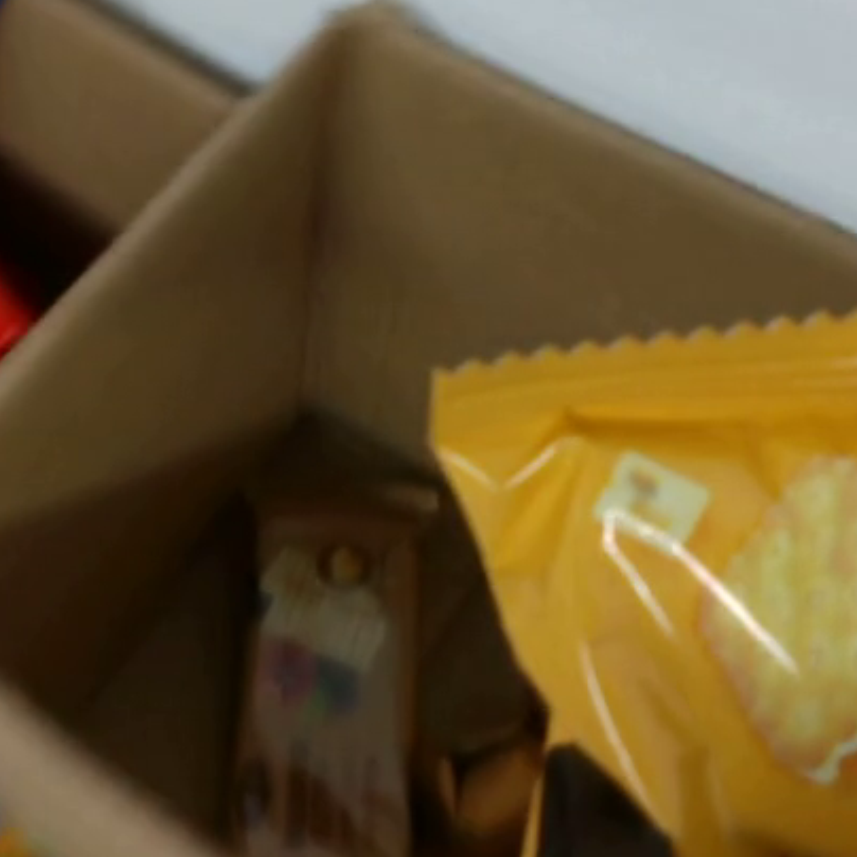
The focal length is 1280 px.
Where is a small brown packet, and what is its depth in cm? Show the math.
Location: (323, 773)
Endpoints: (245, 699), (410, 703)
Size in the image = sqrt((410 - 245)**2 + (703 - 699)**2) = 165 px
Physical size ~ 4.9 cm
Distance = focal length * physical size / size in the image = 1280 * 4.9 / 165 = 38.0 cm
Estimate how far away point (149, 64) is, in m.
0.33
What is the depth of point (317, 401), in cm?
42.1
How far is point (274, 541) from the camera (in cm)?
39.9
